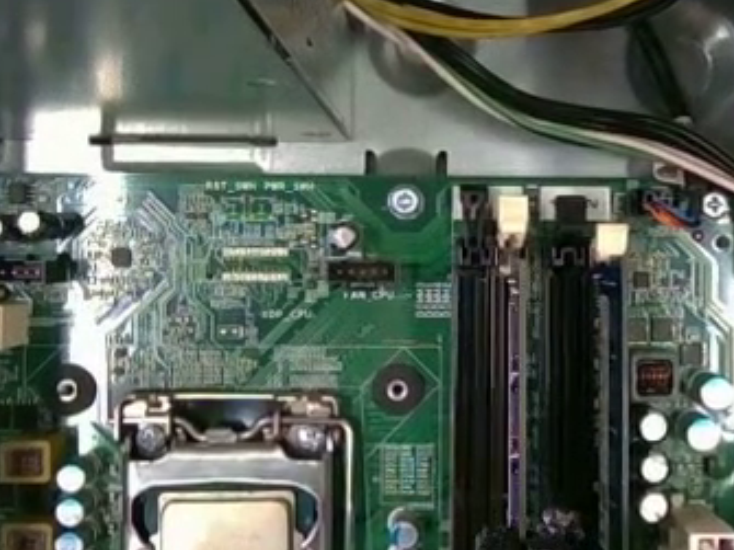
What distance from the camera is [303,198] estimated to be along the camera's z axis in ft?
0.673

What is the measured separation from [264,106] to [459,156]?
0.213 feet

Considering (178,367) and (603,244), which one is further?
(178,367)

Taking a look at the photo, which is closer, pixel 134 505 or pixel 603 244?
pixel 603 244

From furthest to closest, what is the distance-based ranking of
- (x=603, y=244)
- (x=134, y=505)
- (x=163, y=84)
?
(x=134, y=505) → (x=603, y=244) → (x=163, y=84)

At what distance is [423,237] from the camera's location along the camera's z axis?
20.3cm

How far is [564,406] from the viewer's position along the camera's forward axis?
7.59 inches

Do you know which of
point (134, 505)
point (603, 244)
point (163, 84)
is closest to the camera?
point (163, 84)

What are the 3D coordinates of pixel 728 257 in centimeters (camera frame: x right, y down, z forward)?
(8.6, -0.4, 19.8)

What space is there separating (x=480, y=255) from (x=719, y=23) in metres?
0.086

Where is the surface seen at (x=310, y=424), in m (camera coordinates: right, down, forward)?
(-0.012, 0.034, 0.204)

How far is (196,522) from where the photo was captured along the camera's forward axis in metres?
0.202

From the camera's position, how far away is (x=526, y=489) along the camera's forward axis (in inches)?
7.76

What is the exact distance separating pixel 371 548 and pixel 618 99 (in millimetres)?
122

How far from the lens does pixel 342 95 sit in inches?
7.44

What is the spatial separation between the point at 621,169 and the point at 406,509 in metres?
0.095

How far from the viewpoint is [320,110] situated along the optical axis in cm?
16.4

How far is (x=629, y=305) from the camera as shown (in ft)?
0.655

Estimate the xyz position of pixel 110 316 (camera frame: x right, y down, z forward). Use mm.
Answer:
(-58, 9, 209)

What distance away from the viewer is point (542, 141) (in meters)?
0.207

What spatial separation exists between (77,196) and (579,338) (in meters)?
0.119

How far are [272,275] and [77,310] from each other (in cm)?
4.5
